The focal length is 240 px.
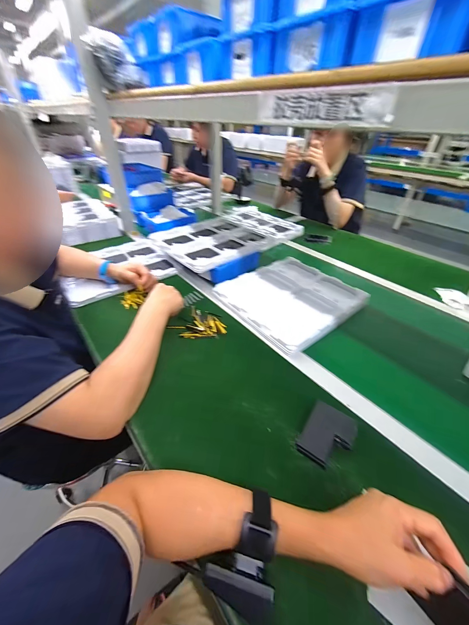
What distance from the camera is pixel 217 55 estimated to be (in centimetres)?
44.6

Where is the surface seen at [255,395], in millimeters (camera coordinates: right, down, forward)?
(37, 148, 427)

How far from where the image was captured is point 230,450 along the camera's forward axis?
1.186 feet

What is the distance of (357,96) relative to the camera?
27.0cm

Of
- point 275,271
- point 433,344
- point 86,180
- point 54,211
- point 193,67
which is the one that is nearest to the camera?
point 54,211

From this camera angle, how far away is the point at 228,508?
255 millimetres

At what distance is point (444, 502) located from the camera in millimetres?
331

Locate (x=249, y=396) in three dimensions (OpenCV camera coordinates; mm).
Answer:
(26, 148, 427)

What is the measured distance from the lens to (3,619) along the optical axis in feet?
0.503

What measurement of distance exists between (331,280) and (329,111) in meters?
0.453

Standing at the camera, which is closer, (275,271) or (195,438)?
(195,438)

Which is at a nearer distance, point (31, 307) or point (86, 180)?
point (31, 307)

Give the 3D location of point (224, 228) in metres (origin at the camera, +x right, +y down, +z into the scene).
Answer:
(-0.033, -0.292, 0.836)

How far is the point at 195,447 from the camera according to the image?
1.185ft

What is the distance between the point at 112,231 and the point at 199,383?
773 mm

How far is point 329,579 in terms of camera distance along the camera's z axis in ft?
0.865

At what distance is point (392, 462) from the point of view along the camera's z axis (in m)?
0.363

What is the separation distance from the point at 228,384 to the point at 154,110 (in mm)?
2204

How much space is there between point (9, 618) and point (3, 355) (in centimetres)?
25.8

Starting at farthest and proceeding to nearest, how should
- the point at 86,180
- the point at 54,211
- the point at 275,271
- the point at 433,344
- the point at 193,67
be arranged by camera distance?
1. the point at 86,180
2. the point at 275,271
3. the point at 433,344
4. the point at 193,67
5. the point at 54,211

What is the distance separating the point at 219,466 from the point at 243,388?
0.129m

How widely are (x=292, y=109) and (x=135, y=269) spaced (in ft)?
1.539

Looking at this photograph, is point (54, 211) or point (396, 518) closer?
point (396, 518)
